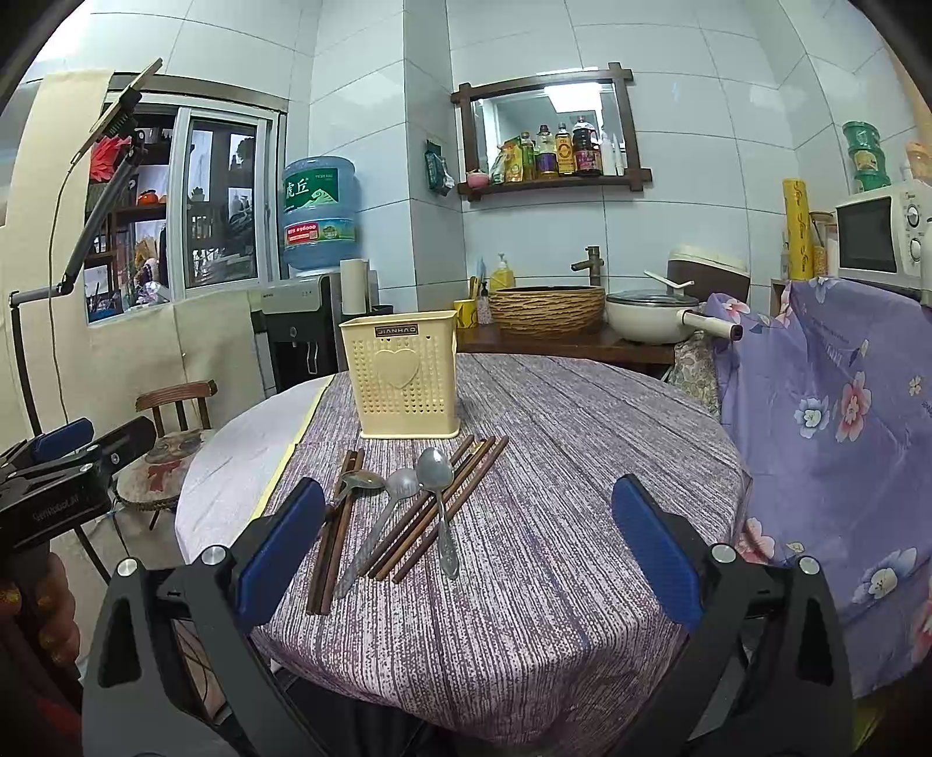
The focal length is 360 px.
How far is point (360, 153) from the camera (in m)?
1.091
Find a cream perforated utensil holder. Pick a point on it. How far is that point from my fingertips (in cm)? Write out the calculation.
Where the fingertips would meet: pixel (469, 475), depth ≈ 12.9 cm
Cream perforated utensil holder: pixel (402, 358), depth ≈ 42.6 cm
Forward = object depth − fingertip depth = 42.6 − 12.9 = 29.7 cm
Right of the fingertips ≈ -7.8 cm
Down from the fingertips ≈ -5.8 cm
Total distance = √(forward² + right² + down²) = √(29.7² + (-7.8)² + (-5.8)²) = 31.3 cm
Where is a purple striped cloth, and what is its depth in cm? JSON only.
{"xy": [548, 642], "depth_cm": 16.5}
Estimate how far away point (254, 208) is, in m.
1.051
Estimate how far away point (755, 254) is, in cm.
97.6
